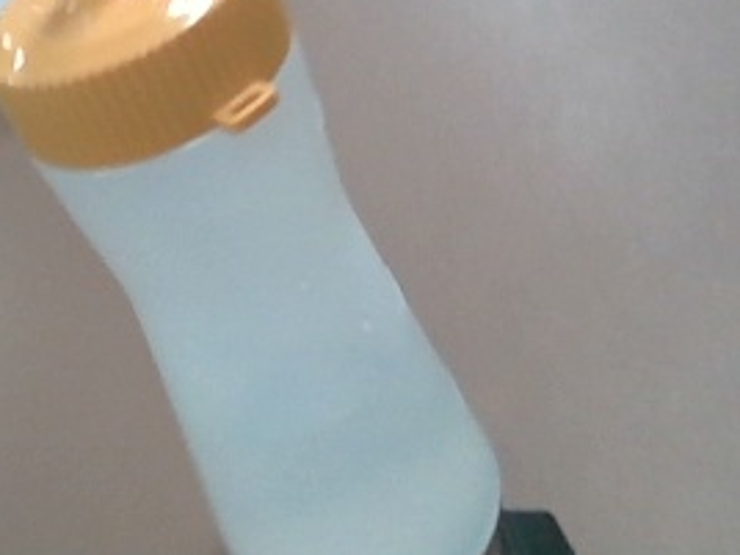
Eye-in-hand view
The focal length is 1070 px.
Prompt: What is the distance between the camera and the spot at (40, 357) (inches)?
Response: approximately 14.1 inches

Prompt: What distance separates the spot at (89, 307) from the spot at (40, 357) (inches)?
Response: approximately 1.0 inches

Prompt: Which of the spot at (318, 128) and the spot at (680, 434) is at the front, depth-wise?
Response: the spot at (318, 128)

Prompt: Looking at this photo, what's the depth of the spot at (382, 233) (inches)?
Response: approximately 14.0 inches

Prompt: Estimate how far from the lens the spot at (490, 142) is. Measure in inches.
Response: approximately 14.7 inches

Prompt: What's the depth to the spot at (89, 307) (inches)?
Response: approximately 14.6 inches

